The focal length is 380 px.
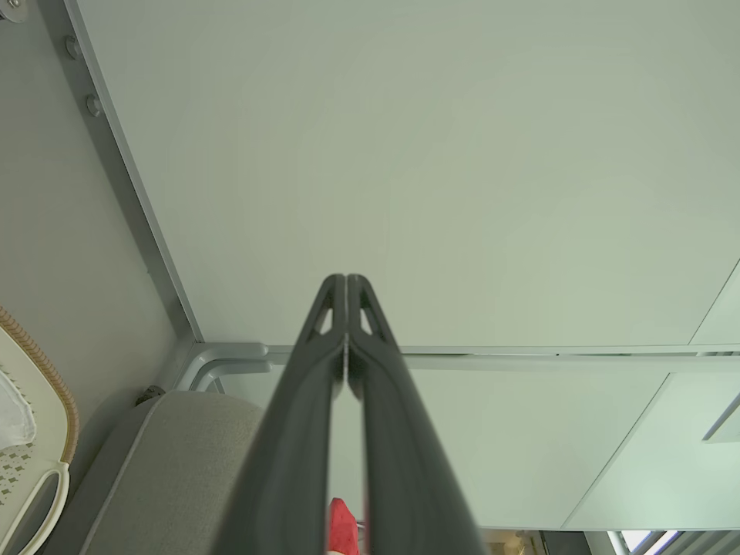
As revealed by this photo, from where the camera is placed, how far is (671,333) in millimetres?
828

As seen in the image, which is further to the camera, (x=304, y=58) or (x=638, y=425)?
(x=638, y=425)

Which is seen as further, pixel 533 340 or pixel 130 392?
pixel 533 340

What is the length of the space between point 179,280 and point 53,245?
10.24 inches

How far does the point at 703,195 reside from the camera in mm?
636

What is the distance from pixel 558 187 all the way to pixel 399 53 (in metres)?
0.33

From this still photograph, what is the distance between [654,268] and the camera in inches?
28.50

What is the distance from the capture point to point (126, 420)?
67.3 cm

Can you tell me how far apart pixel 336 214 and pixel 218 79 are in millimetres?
292

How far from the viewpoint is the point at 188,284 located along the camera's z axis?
30.72 inches

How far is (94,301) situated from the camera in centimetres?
62.1

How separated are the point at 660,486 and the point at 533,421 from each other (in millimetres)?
533

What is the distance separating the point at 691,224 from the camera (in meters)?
0.67

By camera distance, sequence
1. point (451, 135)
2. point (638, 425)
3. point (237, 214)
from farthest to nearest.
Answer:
point (638, 425) → point (237, 214) → point (451, 135)

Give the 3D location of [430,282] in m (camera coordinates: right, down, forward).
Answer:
(0.121, 0.009, 0.776)

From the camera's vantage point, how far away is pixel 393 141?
0.61 m

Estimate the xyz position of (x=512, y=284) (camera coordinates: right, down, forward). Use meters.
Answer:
(0.279, 0.013, 0.767)

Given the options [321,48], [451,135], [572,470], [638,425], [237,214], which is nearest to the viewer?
[321,48]

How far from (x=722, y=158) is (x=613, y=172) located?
0.520ft

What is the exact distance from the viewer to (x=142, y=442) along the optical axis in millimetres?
612

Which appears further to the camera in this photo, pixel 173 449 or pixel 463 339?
pixel 463 339

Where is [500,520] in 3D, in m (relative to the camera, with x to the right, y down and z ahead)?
(0.451, 0.843, 1.351)

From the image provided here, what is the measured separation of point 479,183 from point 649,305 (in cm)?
44.6
